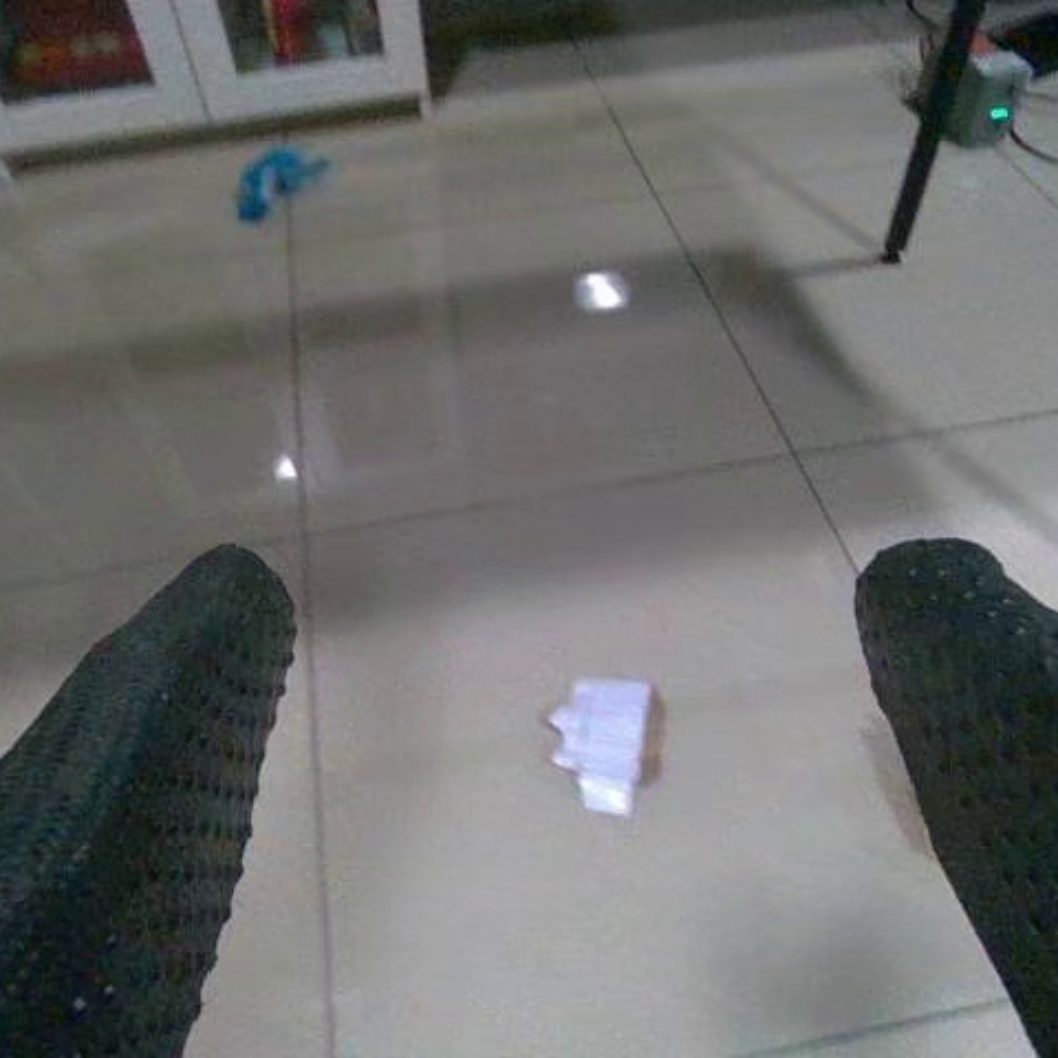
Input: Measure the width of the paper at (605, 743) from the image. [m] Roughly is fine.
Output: roughly 0.07 m
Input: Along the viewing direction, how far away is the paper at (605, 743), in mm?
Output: The depth is 761 mm.
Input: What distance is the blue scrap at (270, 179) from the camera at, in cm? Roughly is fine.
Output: 132 cm or so.
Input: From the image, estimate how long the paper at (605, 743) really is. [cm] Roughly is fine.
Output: around 11 cm
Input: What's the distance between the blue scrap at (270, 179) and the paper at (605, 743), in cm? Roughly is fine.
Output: It's about 100 cm.
